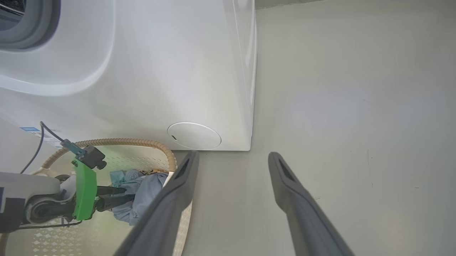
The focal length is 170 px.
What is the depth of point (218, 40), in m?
0.17
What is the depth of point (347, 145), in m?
0.34
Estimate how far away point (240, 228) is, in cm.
29.7
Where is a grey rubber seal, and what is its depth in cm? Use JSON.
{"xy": [39, 25], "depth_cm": 19.0}
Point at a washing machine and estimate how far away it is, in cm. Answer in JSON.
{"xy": [160, 71], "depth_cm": 21.1}
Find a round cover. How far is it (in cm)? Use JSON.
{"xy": [194, 136], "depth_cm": 33.0}
